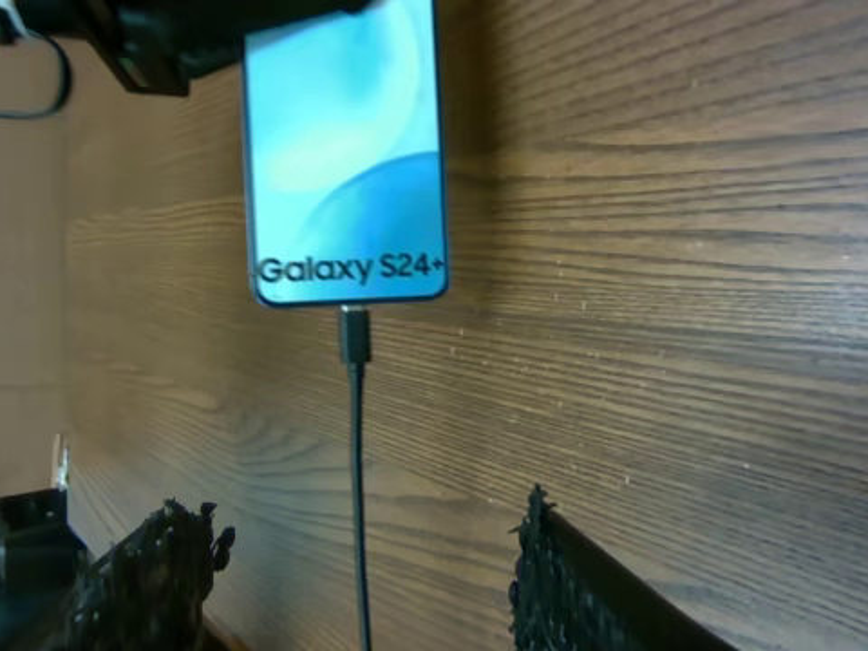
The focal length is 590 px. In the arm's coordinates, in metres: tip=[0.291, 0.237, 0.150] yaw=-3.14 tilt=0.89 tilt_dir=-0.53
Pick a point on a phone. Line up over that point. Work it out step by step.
Phone: at (342, 98)
Going straight down, the gripper lands at: (708, 418)
Error right in the image ≈ -0.102 m
Error up in the image ≈ 0.116 m
Image right, in the arm's axes = (cos(yaw), sin(yaw)) = (cos(-3.14), sin(-3.14)) = (-1.000, -0.002)
Image up, in the arm's axes = (-sin(yaw), cos(yaw)) = (0.002, -1.000)
Move = error right · image right + error up · image up = -0.102 · (-1.000, -0.002) + 0.116 · (0.002, -1.000) = (0.102, -0.116) m
Goal = tip + move = (0.291, 0.237) + (0.102, -0.116) = (0.393, 0.121) m
Distance to move = √(0.102² + (-0.116)²) = 0.154 m
Lined up to begin with (within 0.02 m)? 0.154 ≥ 0.02, so no
